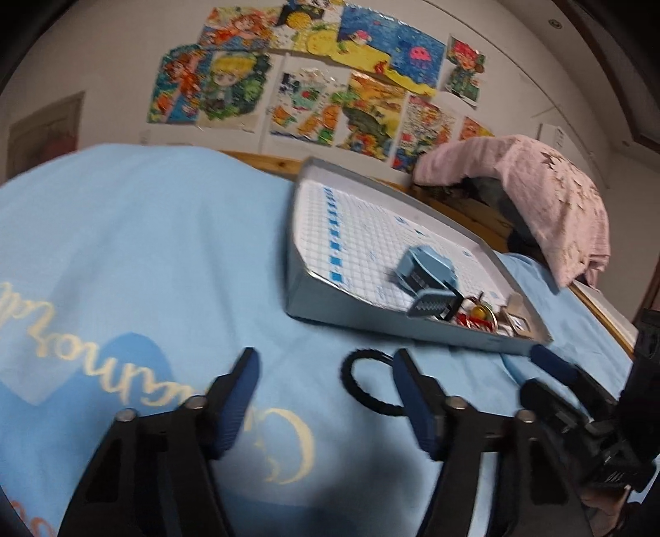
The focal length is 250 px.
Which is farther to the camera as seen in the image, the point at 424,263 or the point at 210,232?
the point at 424,263

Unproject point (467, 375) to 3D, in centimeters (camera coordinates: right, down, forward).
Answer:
(11.8, 7.3, 18.2)

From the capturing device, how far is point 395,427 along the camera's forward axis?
125 mm

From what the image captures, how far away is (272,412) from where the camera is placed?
0.11 m

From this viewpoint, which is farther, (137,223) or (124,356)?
(137,223)

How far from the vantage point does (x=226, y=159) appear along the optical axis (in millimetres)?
232

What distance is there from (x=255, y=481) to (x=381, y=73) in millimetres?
1210

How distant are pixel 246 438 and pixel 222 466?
17 mm

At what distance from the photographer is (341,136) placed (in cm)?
90.7

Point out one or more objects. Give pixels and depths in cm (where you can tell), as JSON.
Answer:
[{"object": "watch", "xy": [427, 273], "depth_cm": 18.4}, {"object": "hair tie", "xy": [363, 384]}]

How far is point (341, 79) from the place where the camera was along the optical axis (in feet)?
2.51

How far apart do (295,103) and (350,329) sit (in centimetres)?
99.0

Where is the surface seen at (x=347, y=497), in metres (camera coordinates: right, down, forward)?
(0.009, 0.093, 0.085)

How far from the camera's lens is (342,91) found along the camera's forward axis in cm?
79.7

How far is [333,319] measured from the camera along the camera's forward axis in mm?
159

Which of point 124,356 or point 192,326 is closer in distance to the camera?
point 124,356

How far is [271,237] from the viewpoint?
0.19 m

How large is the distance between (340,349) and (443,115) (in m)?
1.22
